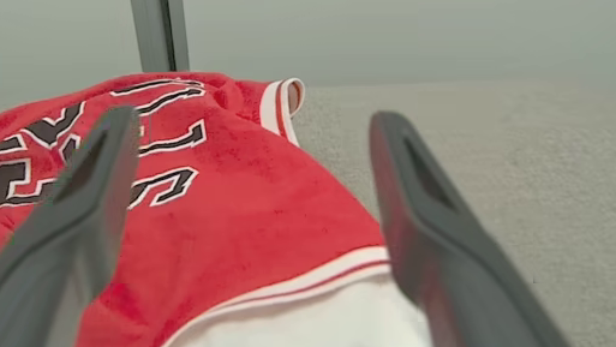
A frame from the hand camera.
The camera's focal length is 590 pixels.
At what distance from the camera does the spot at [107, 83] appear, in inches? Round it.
15 in
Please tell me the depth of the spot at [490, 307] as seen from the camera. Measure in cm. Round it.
8 cm
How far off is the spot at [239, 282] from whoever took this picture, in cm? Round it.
24 cm
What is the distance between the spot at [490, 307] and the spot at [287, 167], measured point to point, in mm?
207 mm
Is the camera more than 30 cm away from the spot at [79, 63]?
yes
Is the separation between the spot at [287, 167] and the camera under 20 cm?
no
